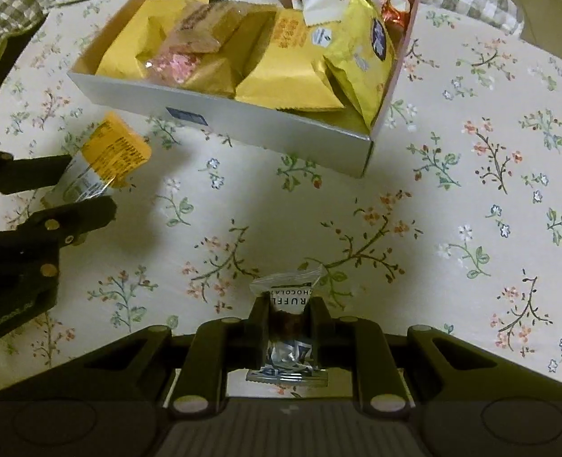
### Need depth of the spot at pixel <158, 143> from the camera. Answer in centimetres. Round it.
Looks like 24 centimetres.

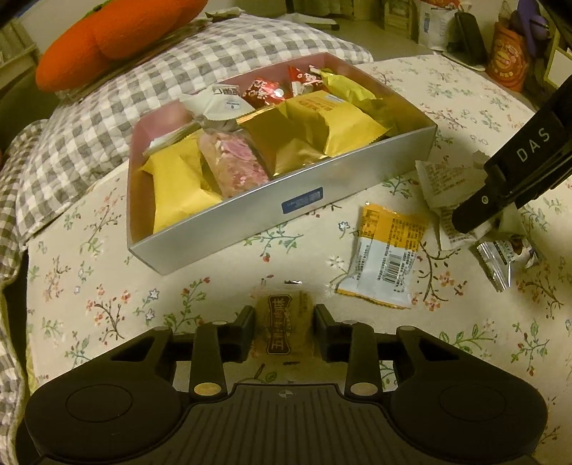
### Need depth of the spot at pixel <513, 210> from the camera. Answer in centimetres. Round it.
Looks like 14 centimetres.

